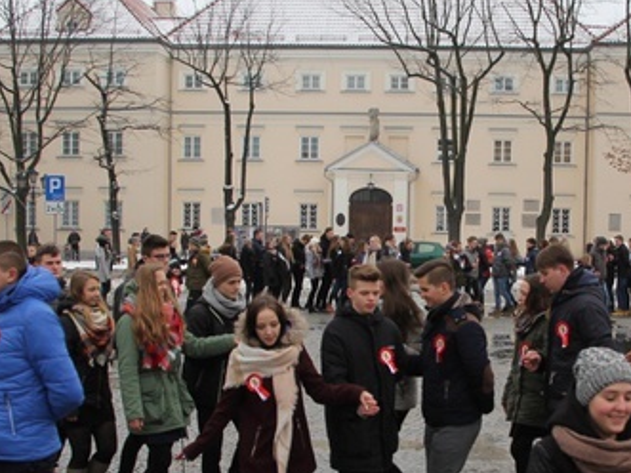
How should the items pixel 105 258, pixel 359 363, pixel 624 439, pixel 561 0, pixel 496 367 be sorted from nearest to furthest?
pixel 624 439
pixel 359 363
pixel 496 367
pixel 105 258
pixel 561 0

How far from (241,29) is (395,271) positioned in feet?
179

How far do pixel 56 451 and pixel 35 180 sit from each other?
58.3 m

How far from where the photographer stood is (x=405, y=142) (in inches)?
2555

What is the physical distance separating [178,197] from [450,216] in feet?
80.2

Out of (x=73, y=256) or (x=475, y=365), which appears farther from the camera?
(x=73, y=256)

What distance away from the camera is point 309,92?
65277mm

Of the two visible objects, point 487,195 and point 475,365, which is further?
point 487,195

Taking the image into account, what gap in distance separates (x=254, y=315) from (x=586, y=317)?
2.02 meters

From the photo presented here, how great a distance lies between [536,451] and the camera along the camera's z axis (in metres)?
3.96

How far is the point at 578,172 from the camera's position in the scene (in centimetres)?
6441

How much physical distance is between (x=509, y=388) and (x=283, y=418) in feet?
6.08

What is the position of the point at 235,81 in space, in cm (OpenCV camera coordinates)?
(-426, -833, 6405)

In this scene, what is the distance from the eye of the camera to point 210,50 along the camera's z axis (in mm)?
63943

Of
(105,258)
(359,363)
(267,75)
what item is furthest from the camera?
(267,75)

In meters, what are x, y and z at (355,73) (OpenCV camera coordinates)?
(2.26, -8.97, 65.23)

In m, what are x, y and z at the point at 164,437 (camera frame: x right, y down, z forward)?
(-1.00, 1.34, 7.77)

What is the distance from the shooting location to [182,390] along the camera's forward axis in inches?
318

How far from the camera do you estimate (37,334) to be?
5525 mm

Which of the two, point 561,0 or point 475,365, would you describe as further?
point 561,0

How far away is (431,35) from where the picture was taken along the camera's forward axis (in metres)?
44.3

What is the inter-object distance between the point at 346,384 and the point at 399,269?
1.33 meters

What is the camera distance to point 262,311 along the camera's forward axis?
6438 mm
